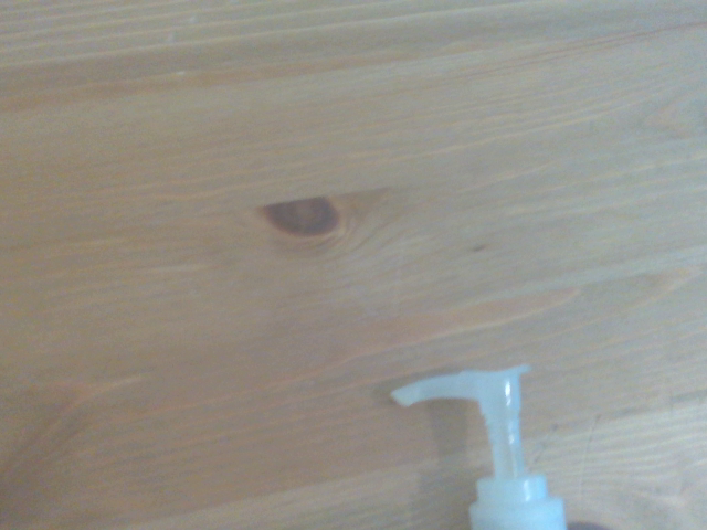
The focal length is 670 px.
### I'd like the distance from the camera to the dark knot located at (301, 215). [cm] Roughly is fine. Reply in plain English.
Seen from the camera, the dark knot located at (301, 215) lies at a depth of 24 cm.

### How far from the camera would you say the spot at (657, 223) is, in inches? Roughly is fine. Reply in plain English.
In camera coordinates, the spot at (657, 223) has a depth of 10 in.

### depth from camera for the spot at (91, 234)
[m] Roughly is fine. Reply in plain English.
The spot at (91, 234) sits 0.23 m from the camera.

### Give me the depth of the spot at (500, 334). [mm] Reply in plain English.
In camera coordinates, the spot at (500, 334) has a depth of 233 mm.

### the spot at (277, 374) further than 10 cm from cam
yes

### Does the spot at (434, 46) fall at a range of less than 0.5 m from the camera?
yes

